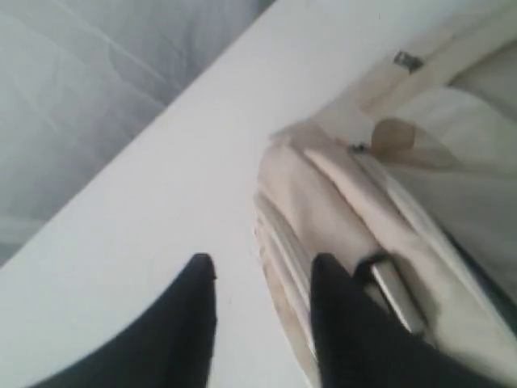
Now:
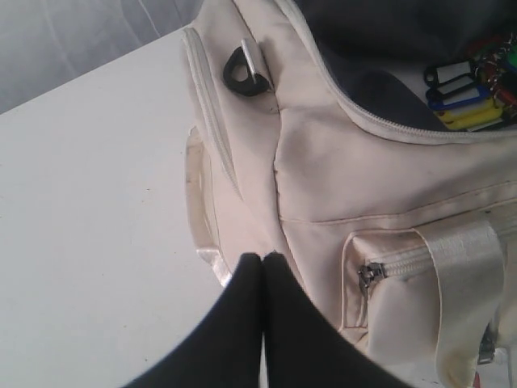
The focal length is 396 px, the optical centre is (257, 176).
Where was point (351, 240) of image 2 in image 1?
out of view
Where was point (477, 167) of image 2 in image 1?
out of view
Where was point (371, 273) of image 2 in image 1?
out of view
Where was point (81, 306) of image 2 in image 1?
out of view
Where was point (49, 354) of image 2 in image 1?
out of view
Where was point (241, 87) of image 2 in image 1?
hidden
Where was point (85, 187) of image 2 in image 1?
hidden
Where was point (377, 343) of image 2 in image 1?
out of view
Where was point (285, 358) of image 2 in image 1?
on the gripper
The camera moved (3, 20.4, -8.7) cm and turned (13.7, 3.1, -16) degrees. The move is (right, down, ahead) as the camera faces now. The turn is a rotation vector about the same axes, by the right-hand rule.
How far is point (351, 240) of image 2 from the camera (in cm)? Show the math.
In image 1: out of view, so can't triangulate
Depth ≈ 21.3 cm
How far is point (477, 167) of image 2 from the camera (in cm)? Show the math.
In image 1: out of view, so can't triangulate
Depth ≈ 20.2 cm
